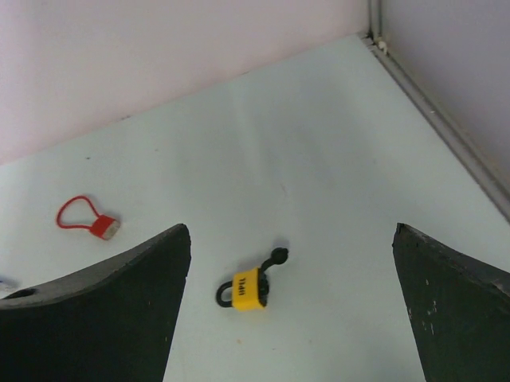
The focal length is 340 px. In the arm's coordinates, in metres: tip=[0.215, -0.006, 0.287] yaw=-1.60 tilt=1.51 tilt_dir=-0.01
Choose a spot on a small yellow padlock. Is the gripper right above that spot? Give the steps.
Small yellow padlock: pixel (249, 284)
Spot straight below the gripper: (349, 353)
Gap right in the picture: about -0.110 m
Gap up in the picture: about 0.075 m
Picture right, in the arm's axes = (cos(yaw), sin(yaw)) = (cos(-1.60), sin(-1.60)) = (-0.029, -1.000)
Picture up, in the arm's axes = (-sin(yaw), cos(yaw)) = (1.000, -0.029)
Move = gap right * picture right + gap up * picture up = -0.110 * (-0.029, -1.000) + 0.075 * (1.000, -0.029) = (0.078, 0.108) m
Goal = tip + move = (0.215, -0.006) + (0.078, 0.108) = (0.293, 0.102) m
Length of the move = sqrt(0.078^2 + 0.108^2) = 0.133 m
Lined up (within 0.02 m)? 0.133 >= 0.02, so no
